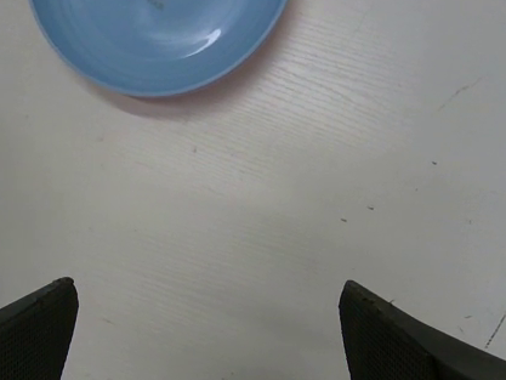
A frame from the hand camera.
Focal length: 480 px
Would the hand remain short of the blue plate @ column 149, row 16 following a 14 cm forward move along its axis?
Yes.

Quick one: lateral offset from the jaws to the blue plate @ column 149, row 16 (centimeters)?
Left 5.4 cm.

